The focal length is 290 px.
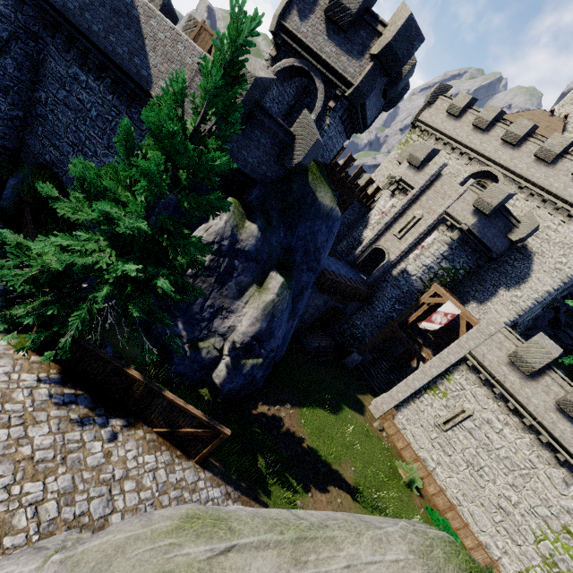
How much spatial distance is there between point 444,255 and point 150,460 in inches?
919

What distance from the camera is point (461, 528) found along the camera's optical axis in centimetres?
1761

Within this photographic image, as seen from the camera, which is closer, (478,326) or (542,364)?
(542,364)

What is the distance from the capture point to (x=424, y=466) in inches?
763

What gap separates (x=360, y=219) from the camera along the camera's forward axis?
28500mm

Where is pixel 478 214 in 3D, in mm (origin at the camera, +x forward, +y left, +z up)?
(21156, -14181, 5322)

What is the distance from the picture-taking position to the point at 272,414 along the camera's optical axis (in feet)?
49.1

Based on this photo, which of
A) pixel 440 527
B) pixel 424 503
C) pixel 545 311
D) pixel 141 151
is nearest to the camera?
pixel 141 151

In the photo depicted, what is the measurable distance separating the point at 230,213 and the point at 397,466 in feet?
62.3

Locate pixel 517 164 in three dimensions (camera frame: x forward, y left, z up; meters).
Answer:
(23.47, -18.96, 10.01)

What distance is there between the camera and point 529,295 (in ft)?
72.5

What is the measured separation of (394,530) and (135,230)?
7.09 m

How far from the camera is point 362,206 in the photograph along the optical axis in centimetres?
2705

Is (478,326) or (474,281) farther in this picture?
(474,281)

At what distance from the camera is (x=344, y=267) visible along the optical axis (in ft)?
80.7

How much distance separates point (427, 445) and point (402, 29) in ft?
76.8

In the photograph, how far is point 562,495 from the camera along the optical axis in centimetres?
1539

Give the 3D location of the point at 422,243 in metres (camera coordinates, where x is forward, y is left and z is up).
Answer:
(23.72, -11.23, 3.59)

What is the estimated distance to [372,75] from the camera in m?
13.1

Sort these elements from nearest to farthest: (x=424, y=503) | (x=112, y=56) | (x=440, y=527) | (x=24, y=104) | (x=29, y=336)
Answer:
1. (x=29, y=336)
2. (x=112, y=56)
3. (x=24, y=104)
4. (x=440, y=527)
5. (x=424, y=503)

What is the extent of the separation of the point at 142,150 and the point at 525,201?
2793cm

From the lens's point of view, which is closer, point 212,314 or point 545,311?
point 212,314

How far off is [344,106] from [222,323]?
12.2m
